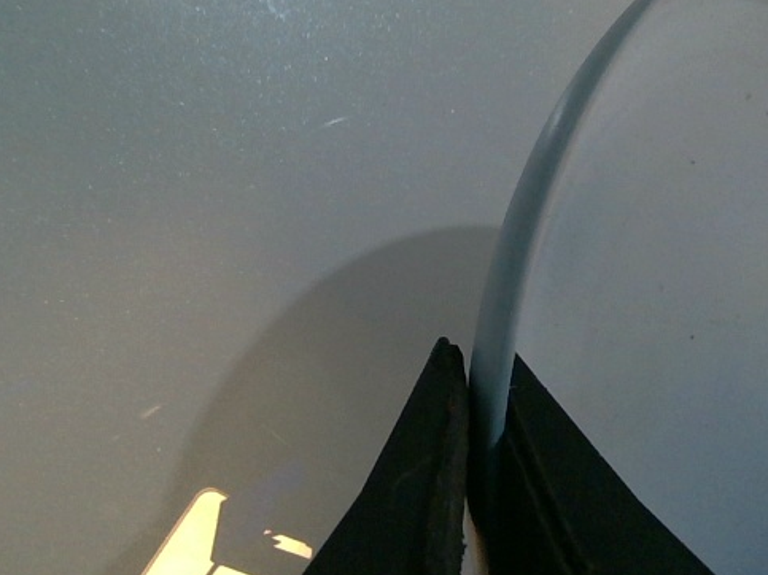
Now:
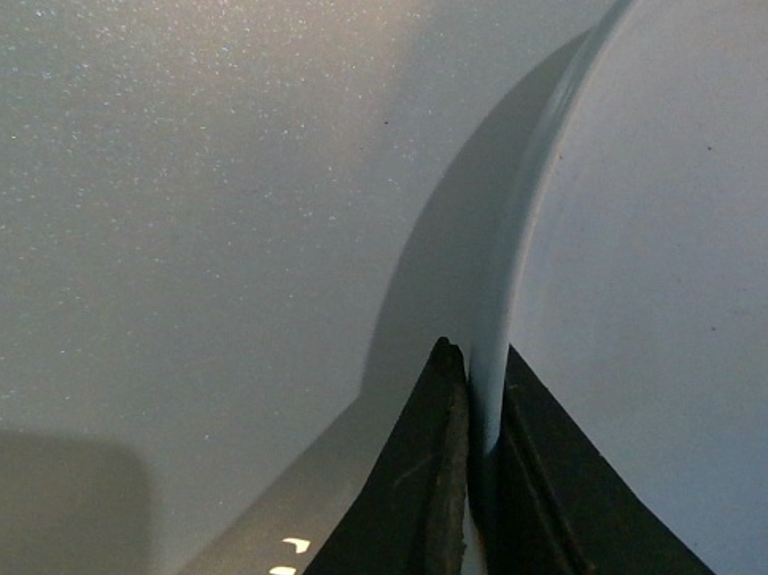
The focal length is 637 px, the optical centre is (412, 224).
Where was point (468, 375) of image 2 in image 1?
on the gripper
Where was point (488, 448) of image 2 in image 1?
on the gripper
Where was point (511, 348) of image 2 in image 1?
on the gripper
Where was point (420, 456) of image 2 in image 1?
on the gripper
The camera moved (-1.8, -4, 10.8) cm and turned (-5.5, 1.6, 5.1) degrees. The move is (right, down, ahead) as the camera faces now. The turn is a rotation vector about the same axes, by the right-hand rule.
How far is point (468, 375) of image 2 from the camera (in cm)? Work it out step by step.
Same point in image 1: it moves with the camera, so can't triangulate
Depth ≈ 8.7 cm
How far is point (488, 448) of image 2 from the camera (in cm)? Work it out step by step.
Same point in image 1: it moves with the camera, so can't triangulate
Depth ≈ 8.1 cm
